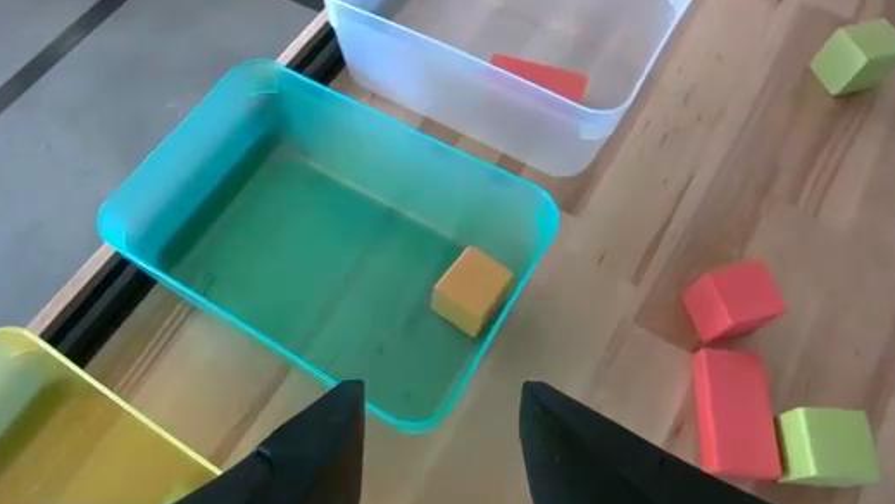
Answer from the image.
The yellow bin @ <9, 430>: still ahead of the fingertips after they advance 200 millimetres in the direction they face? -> no
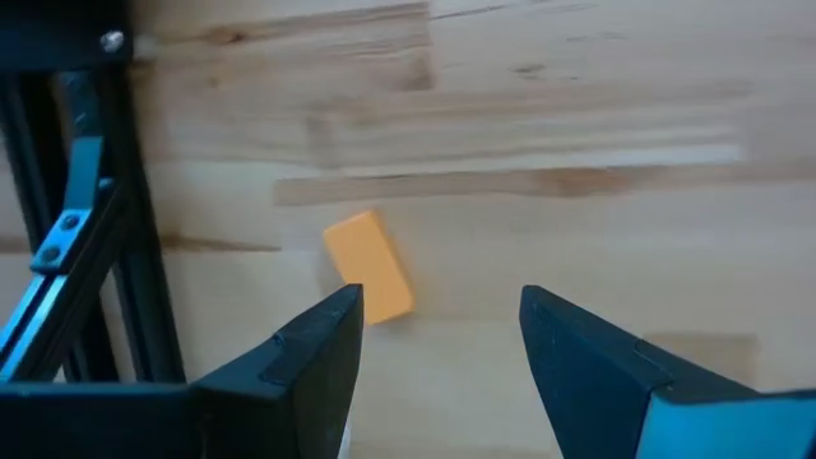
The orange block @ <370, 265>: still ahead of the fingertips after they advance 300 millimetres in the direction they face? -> no
